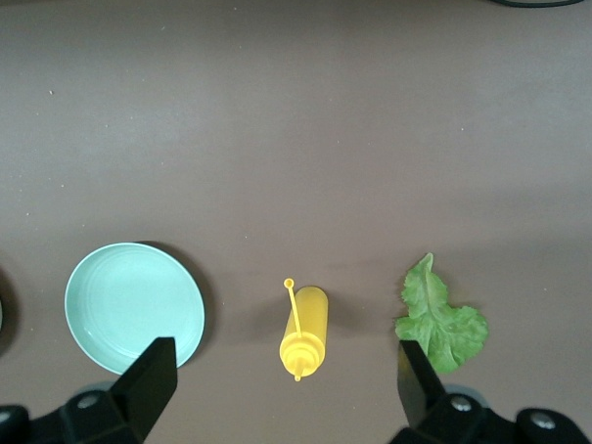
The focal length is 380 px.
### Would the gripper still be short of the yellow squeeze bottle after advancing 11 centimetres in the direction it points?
Yes.

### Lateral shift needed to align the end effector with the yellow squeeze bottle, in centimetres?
0.1 right

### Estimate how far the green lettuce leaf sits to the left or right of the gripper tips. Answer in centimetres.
20.0 right

